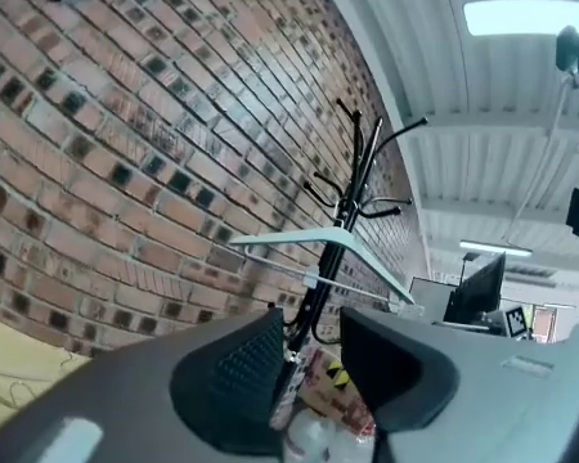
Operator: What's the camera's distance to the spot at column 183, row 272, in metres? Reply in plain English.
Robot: In camera coordinates, the spot at column 183, row 272 has a depth of 0.476 metres.
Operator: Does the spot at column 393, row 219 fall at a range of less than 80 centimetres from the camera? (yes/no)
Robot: no
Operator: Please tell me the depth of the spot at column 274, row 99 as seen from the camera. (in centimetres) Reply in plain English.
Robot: The spot at column 274, row 99 has a depth from the camera of 55.7 centimetres.
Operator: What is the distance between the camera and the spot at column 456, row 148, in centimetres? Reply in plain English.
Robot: From the lens, the spot at column 456, row 148 is about 155.5 centimetres away.
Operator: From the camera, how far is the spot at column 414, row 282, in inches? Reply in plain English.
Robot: Seen from the camera, the spot at column 414, row 282 lies at a depth of 89.9 inches.
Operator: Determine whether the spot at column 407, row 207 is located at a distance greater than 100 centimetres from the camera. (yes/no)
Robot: yes
